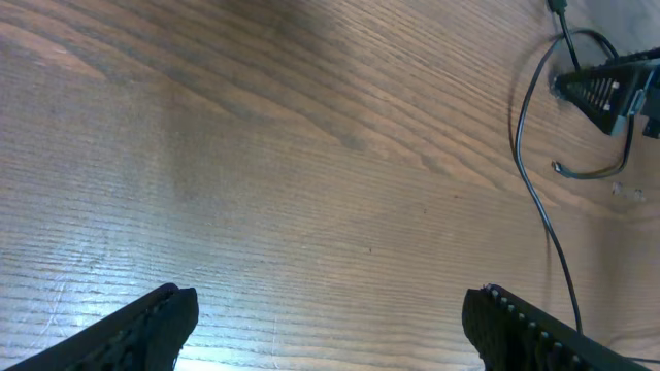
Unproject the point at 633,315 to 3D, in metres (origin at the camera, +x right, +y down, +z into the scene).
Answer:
(0.419, 0.180, 0.461)

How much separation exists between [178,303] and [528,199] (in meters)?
0.373

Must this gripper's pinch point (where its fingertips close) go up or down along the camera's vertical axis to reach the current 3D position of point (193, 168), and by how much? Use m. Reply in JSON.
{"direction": "up", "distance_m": 0.045}

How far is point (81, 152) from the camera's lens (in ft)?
0.643

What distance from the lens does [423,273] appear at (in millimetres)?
305

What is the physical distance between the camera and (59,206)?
19.2 centimetres

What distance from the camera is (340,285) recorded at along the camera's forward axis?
270 mm

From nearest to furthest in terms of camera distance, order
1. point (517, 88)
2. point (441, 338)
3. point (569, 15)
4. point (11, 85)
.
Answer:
point (11, 85), point (441, 338), point (517, 88), point (569, 15)

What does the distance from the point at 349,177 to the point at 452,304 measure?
0.166 metres

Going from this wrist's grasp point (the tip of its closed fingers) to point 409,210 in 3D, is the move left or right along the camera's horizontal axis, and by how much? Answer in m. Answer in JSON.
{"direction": "right", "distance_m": 0.069}

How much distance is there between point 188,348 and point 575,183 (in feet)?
1.443

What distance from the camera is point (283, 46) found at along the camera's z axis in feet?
0.800

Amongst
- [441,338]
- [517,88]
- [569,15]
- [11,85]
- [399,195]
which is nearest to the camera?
[11,85]

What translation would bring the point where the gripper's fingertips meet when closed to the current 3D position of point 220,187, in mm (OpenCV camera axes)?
(-76, -33, 134)

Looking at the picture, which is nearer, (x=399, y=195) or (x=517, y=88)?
(x=399, y=195)

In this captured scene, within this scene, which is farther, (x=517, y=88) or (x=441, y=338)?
(x=517, y=88)

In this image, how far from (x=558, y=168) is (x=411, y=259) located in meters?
0.221

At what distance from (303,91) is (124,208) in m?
0.145

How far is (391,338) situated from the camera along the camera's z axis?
0.959ft

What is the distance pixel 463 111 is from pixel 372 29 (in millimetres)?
117

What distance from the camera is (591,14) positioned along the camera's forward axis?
0.400m

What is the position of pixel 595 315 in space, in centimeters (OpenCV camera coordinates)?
(33.6, 16.6, 42.2)

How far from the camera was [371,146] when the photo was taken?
10.92 inches

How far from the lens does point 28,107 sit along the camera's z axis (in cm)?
18.5

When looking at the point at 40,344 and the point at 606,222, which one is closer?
the point at 40,344

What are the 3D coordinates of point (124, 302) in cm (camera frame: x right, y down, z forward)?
(-13.0, 7.3, 20.8)

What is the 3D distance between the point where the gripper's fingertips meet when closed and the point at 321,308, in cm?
18.0
